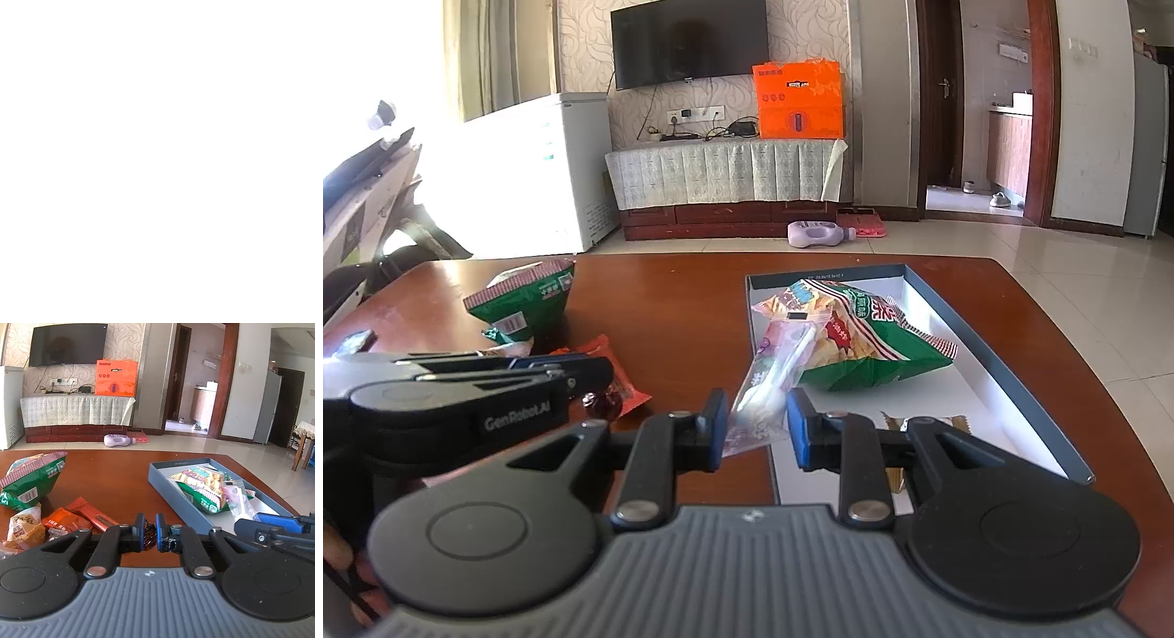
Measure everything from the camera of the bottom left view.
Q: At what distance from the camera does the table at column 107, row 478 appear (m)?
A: ~0.377 m
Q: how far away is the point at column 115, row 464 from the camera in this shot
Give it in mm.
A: ~434 mm
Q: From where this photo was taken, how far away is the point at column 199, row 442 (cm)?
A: ~242.1 cm
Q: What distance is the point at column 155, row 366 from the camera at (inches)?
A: ~76.2 in
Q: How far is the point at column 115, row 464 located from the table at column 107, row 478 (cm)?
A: ~6.7 cm
